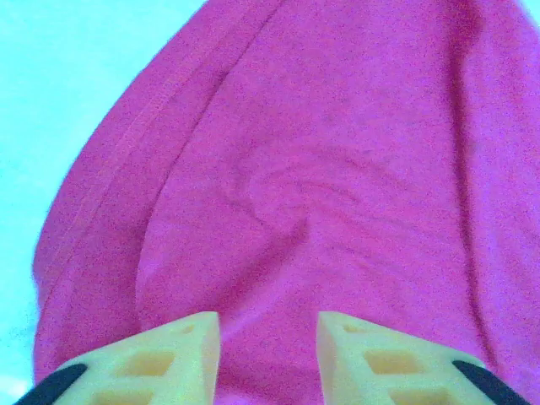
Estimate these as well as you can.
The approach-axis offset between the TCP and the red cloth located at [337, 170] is 15.6 cm.
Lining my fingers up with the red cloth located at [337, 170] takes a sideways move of 5.2 cm to the right.
